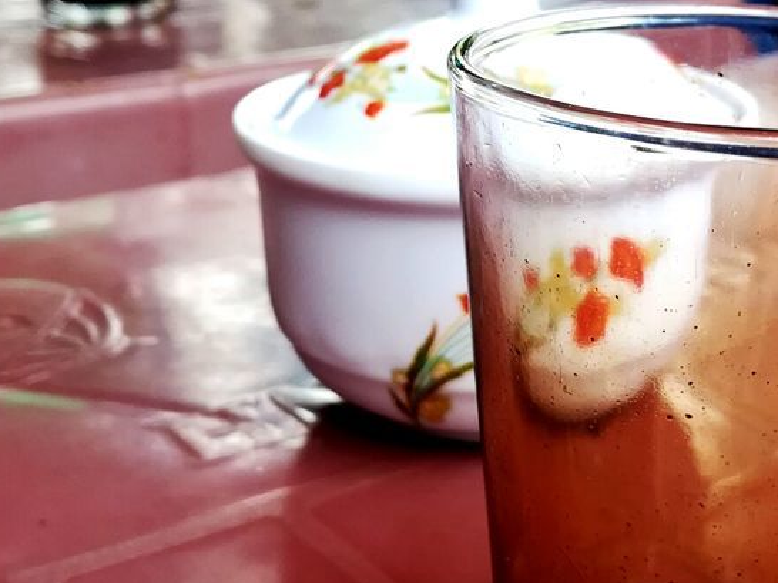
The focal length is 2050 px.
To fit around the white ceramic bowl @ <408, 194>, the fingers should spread 93 mm.
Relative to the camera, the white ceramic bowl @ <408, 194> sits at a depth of 407 mm.
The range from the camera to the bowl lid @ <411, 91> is 424 mm.
